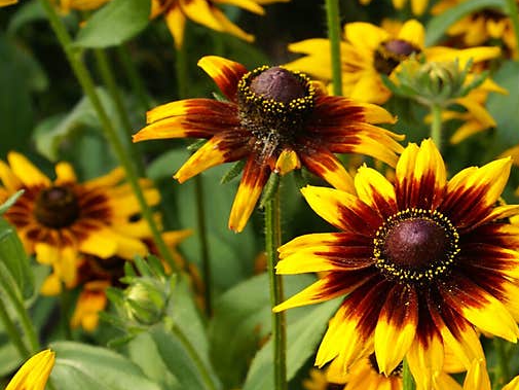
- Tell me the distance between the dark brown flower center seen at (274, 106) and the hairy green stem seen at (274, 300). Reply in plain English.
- They're about 5.6cm apart.
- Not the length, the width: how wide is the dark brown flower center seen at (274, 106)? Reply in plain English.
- I'd put it at 2.1cm.
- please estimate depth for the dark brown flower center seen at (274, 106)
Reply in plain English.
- It's roughly 49.4cm from the lens.
